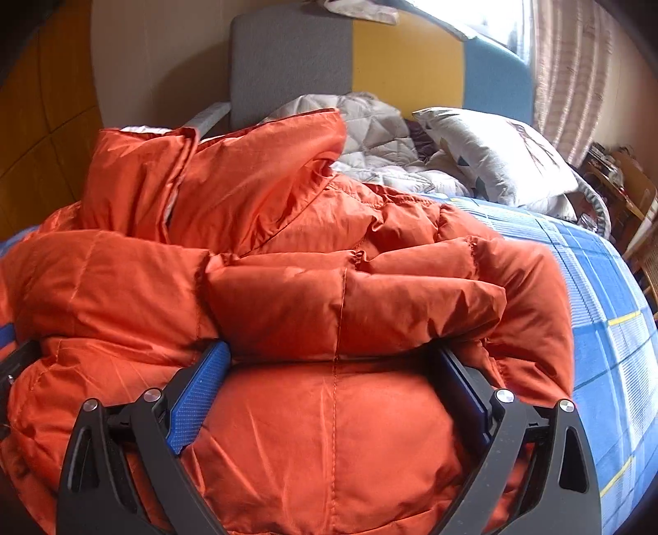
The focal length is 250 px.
**Question:** Compare the depth of pixel (145, 154) and pixel (239, 359); which is closer to the camera?
**Answer:** pixel (239, 359)

**Question:** the depth at pixel (449, 232) (cm)? A rough figure will do.
**Answer:** 15 centimeters

**Question:** Of pixel (407, 366) and pixel (446, 81), which lies nearer to the camera?
**Answer:** pixel (407, 366)

**Question:** What's the z-distance of pixel (191, 296) from the camera (cm)? A rough figure will do.
**Answer:** 10 centimeters

**Question:** How far away does pixel (213, 334) sit from the point where this was shot (cm)? A rough figure will do.
**Answer:** 10 centimeters

**Question:** I need the actual distance from pixel (446, 81) to pixel (213, 334), not the on-screen one. Report lengths in cm. A rough figure will do.
**Answer:** 90 centimeters

